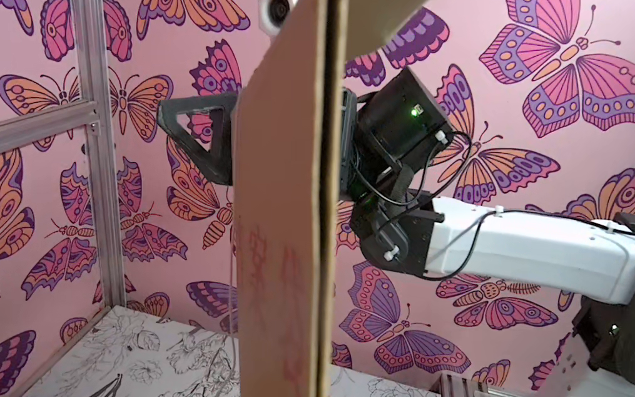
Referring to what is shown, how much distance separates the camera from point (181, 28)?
0.723m

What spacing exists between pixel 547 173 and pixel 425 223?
1.305ft

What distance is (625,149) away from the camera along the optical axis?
0.645 meters

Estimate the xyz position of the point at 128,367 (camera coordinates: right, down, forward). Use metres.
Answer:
(-0.351, 0.294, 0.758)

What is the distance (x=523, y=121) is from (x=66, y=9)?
2.465 ft

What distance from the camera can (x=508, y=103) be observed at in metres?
0.657

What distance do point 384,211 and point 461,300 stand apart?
1.537ft

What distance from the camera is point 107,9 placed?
2.428 feet

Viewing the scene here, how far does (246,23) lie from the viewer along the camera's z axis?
2.293 feet

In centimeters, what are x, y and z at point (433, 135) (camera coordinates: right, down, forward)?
(9.7, -4.9, 36.0)

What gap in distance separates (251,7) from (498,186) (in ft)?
1.580

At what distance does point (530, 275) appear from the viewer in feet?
1.259

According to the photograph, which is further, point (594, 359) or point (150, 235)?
point (150, 235)

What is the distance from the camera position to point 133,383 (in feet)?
2.394

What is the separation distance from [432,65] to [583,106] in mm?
227

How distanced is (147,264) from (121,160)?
0.217m

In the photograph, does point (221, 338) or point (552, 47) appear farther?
point (221, 338)

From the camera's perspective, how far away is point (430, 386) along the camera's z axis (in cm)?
85.8

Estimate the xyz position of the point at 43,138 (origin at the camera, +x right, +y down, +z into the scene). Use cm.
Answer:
(-45.5, -9.1, 70.0)

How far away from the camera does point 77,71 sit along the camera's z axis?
752 millimetres

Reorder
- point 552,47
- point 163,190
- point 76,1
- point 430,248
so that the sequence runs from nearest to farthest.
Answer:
point 430,248
point 552,47
point 76,1
point 163,190

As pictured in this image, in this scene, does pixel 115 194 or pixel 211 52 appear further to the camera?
pixel 115 194

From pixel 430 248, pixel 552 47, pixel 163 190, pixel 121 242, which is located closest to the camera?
pixel 430 248
